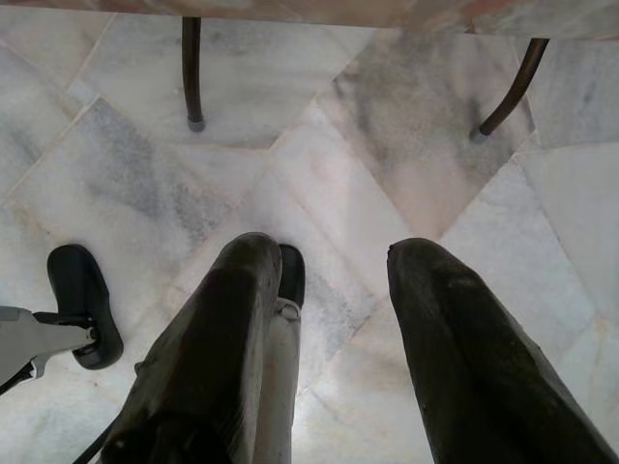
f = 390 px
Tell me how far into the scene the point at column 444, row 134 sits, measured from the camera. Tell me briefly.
Around 67 cm.
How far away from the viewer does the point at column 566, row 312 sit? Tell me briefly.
Close to 70 cm.
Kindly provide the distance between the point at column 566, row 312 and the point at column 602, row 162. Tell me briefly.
approx 28 cm
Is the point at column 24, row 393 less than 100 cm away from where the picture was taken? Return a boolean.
true
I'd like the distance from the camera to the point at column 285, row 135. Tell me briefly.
Somewhere near 64 cm.
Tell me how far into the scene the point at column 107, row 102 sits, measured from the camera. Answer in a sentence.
The camera is 62 cm from the point at column 107, row 102.
